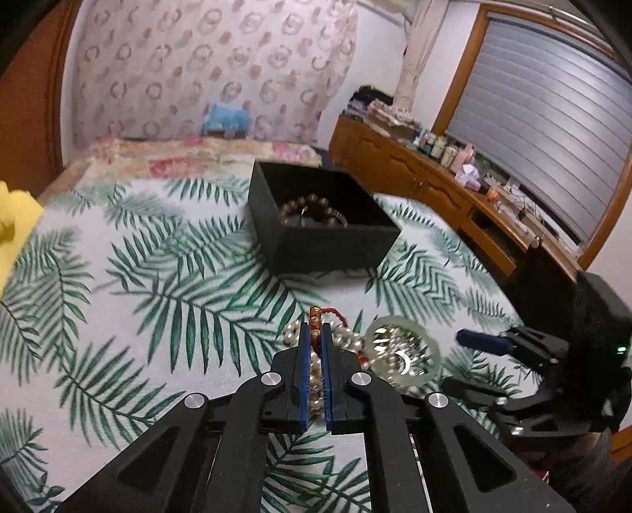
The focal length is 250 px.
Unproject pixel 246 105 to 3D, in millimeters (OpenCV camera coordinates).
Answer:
(-559, -1235, 1683)

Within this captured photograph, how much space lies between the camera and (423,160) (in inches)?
54.60

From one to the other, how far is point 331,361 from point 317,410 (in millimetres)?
78

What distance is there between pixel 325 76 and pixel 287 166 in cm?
200.7

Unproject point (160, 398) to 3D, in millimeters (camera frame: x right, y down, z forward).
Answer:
(-98, 87, 113)

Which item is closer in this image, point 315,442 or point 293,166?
point 315,442

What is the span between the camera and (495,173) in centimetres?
133.6

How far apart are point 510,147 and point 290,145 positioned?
1494 millimetres

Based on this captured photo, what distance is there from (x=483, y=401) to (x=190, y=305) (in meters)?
0.226

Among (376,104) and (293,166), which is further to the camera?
(376,104)

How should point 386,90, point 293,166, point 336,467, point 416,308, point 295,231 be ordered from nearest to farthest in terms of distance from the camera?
1. point 336,467
2. point 295,231
3. point 416,308
4. point 293,166
5. point 386,90

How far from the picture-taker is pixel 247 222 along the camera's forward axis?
0.870 feet

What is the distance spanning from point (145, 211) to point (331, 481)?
306 mm

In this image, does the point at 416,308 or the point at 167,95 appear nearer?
the point at 416,308

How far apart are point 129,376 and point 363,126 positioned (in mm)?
2082

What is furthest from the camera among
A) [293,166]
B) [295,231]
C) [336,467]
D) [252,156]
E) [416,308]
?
[252,156]

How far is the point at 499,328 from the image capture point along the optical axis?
0.269 m

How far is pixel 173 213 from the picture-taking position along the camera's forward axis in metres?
0.240

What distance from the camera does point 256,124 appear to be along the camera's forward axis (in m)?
1.820

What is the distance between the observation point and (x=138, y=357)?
12.5cm

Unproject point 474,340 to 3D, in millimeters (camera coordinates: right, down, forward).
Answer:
(146, 76, 183)

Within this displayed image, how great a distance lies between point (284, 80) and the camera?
1.636 m

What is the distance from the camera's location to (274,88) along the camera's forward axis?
166.3 cm
